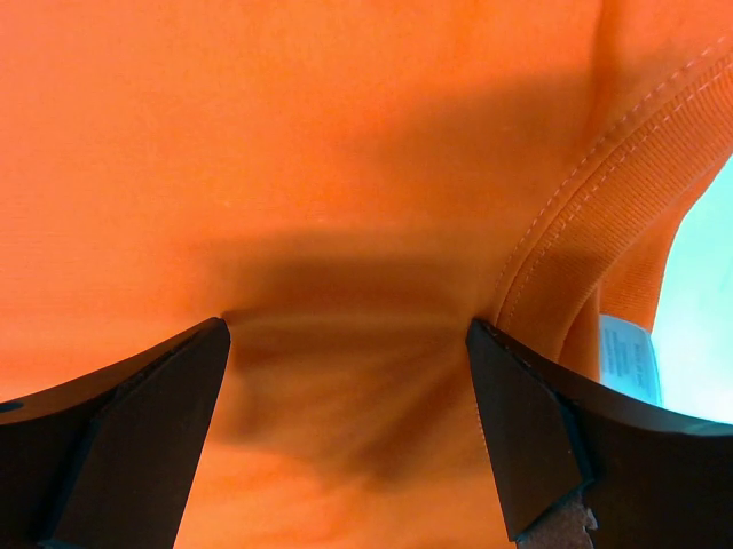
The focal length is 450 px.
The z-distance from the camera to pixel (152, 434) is 10 centimetres.
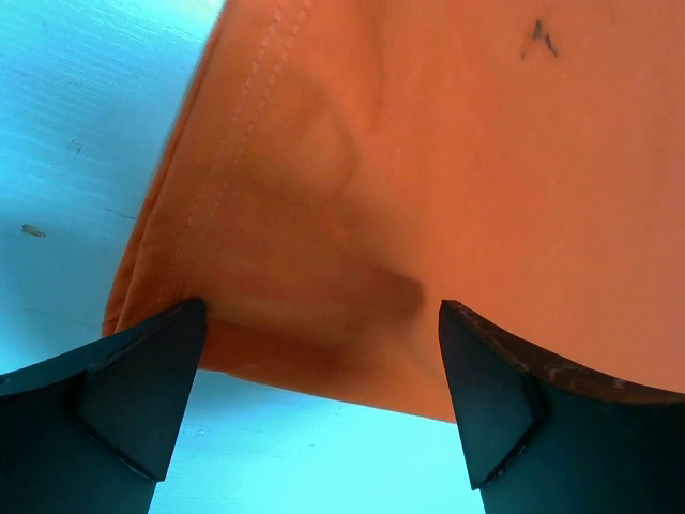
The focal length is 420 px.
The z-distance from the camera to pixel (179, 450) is 18 centimetres.
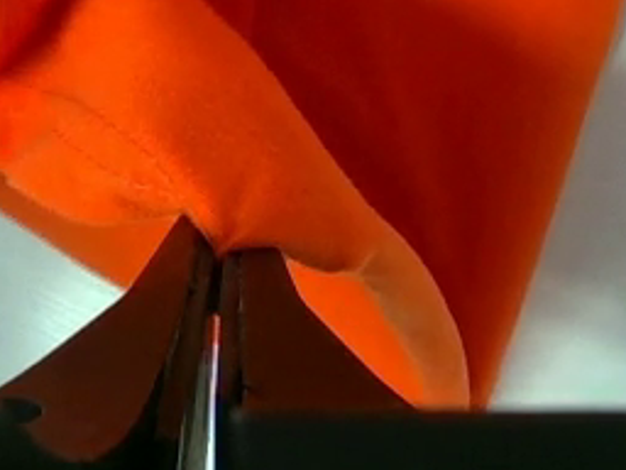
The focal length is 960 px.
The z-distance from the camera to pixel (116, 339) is 9 centimetres.
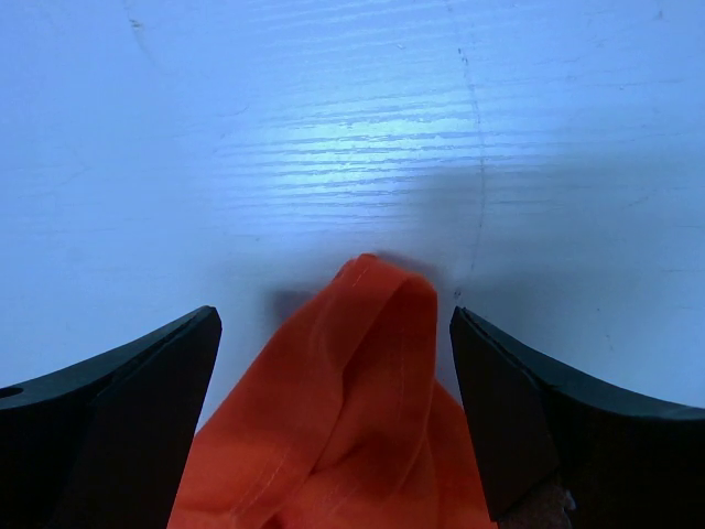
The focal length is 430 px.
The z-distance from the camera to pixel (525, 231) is 16 centimetres.
